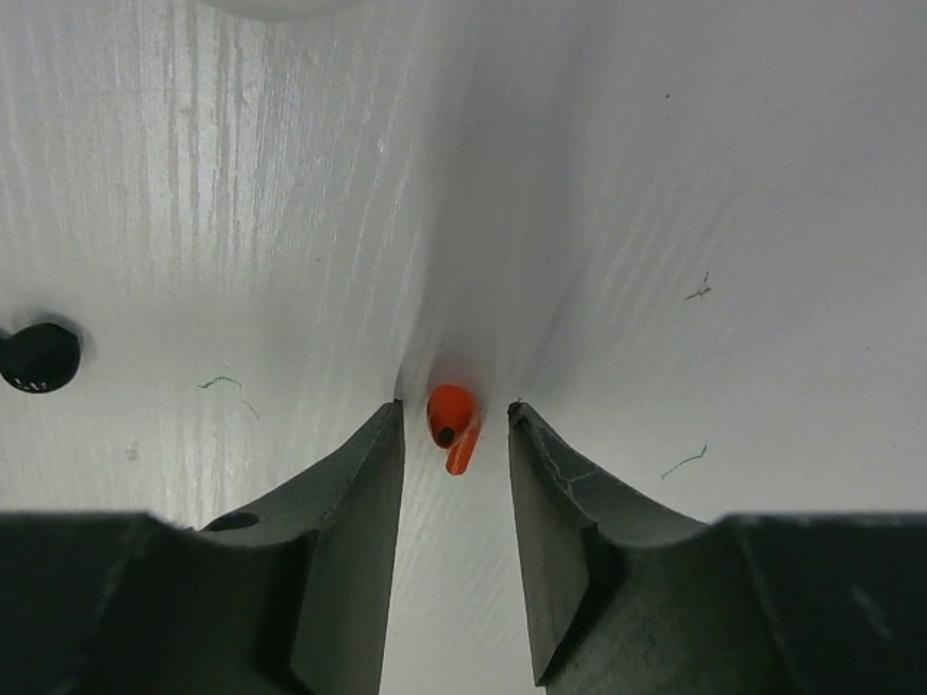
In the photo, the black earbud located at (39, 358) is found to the left of the gripper.
